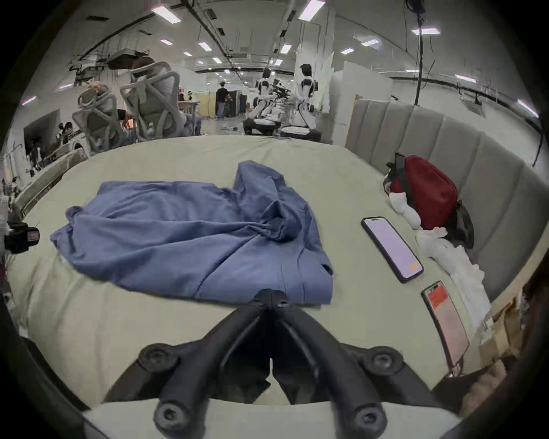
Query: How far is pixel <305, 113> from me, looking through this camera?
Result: ~2374 mm
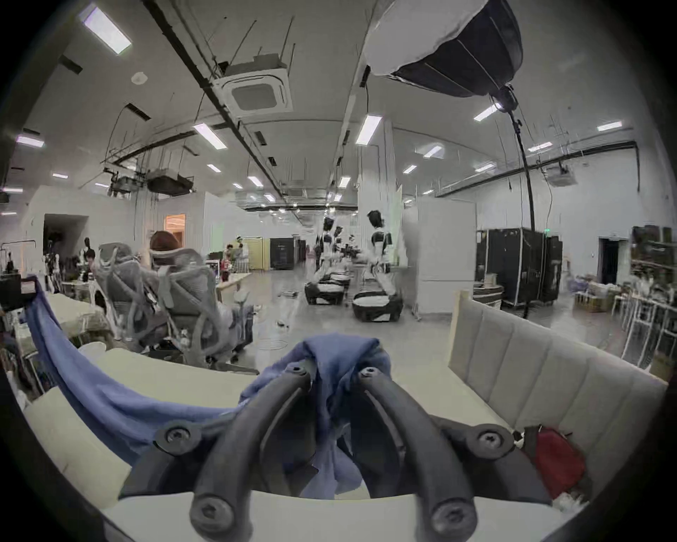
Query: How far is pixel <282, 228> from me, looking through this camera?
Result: ~7273 mm
